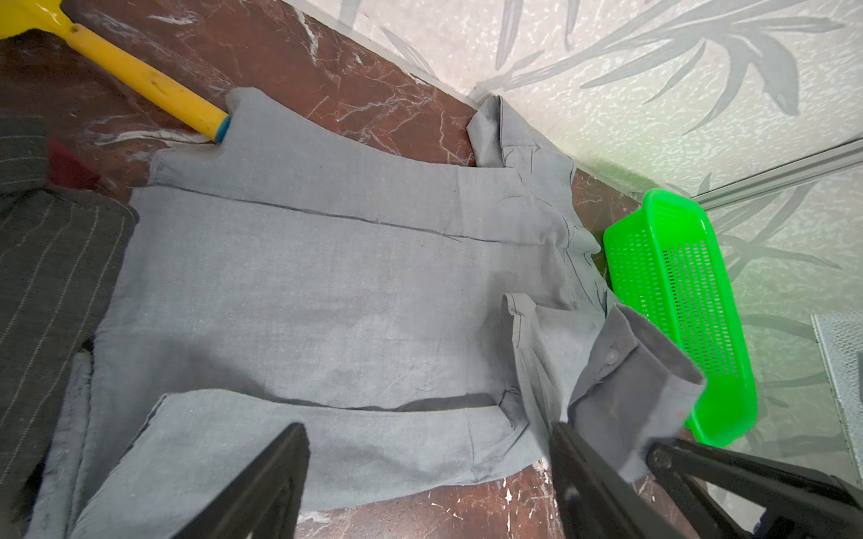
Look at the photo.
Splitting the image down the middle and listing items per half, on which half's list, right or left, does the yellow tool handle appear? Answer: left
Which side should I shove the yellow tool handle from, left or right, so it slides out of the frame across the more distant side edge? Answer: left
